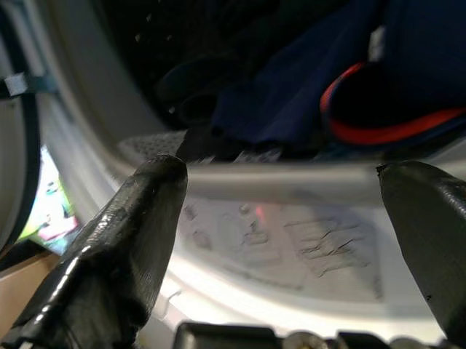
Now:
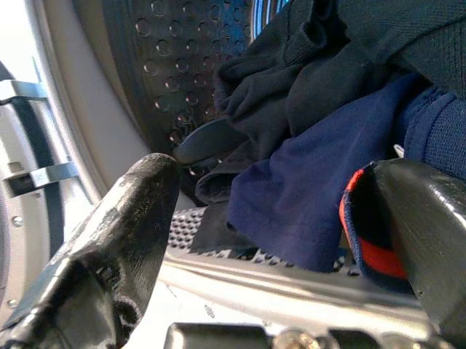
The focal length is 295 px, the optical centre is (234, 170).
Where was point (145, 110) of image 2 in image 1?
[122, 40]
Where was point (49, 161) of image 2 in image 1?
[25, 69]
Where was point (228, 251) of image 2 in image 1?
[212, 157]
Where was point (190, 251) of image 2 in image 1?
hidden
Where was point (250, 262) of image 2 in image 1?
[234, 163]
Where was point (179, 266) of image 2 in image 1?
hidden
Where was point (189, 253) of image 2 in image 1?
hidden
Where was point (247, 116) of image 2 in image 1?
[236, 31]
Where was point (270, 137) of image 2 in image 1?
[256, 53]
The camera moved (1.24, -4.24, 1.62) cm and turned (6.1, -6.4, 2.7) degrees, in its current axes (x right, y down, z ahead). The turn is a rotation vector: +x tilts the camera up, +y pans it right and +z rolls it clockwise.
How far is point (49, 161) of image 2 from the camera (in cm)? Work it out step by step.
Same point in image 1: (25, 69)
Lens distortion: small
Corrected for the turn = (25, 69) rotated by (-6.1, 6.4, -2.7) degrees = (72, 117)
Shift in y = 117 - 161 = -44 px
Pixels from centre = 117 - 170 = -53 px
Depth = (focal length · move down - pixels from centre · move ahead) / shift = (295 · (-4.24) - (-53) · 1.62) / (-44) = (-1250.8 - (-85.86)) / (-44) = -1164.94 / (-44) = 26.5 cm
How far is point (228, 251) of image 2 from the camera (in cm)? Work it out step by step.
Same point in image 1: (212, 157)
Lens distortion: small
Corrected for the turn = (212, 157) rotated by (-6.1, 6.4, -2.7) degrees = (245, 189)
Shift in y = 189 - 251 = -62 px
Pixels from centre = 189 - 170 = 19 px
Depth = (focal length · move down - pixels from centre · move ahead) / shift = (295 · (-4.24) - 19 · 1.62) / (-62) = (-1250.8 - 30.78) / (-62) = -1281.58 / (-62) = 20.7 cm
